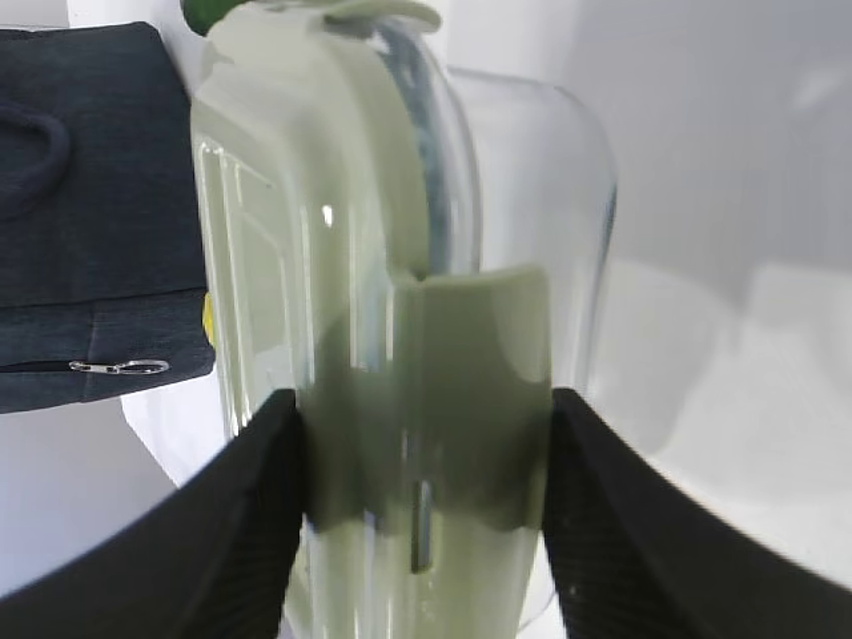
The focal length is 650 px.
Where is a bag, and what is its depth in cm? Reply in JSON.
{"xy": [104, 282], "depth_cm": 34.9}
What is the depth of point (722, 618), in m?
0.06
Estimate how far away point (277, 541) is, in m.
0.10
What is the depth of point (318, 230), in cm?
9.3
